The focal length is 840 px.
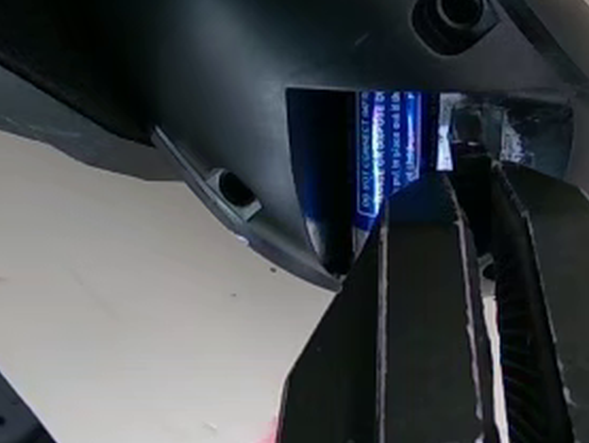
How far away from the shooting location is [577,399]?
0.060 meters

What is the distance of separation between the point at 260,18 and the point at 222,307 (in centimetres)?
7.1

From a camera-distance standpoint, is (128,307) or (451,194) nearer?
(451,194)

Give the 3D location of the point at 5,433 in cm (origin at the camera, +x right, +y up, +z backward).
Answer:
(-11.2, -8.2, -34.8)

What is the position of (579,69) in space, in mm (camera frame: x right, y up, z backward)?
(36, 19, -101)

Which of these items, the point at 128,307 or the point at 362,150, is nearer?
the point at 362,150

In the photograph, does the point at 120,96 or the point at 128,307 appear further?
the point at 128,307

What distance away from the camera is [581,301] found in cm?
6.7

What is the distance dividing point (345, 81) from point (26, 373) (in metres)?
0.111

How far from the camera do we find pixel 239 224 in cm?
12.3

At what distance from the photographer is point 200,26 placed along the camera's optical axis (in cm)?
10.7

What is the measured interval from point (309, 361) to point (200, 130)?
53 mm

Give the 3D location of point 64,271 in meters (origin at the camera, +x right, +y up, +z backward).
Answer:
(-0.044, -0.009, -0.169)

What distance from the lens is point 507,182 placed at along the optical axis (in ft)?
0.306

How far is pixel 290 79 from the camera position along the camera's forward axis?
0.103 metres

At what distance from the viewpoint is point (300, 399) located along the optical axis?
0.067 meters

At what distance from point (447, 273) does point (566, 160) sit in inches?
1.54

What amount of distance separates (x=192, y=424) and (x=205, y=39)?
0.297ft

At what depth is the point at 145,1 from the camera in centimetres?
11.0

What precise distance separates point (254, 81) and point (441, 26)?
0.081ft

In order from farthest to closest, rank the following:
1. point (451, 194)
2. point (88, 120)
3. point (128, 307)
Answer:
point (128, 307), point (88, 120), point (451, 194)

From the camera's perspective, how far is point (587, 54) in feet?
0.337

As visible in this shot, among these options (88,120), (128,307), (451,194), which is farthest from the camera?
(128,307)
